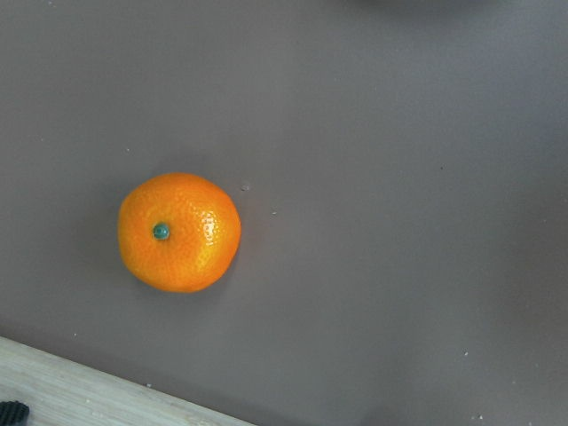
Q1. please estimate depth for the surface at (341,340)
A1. 0.266 m

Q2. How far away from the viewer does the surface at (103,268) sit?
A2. 0.296 m

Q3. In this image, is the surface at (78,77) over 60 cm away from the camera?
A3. No

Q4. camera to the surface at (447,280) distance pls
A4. 0.255 m

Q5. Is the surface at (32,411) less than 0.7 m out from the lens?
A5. Yes

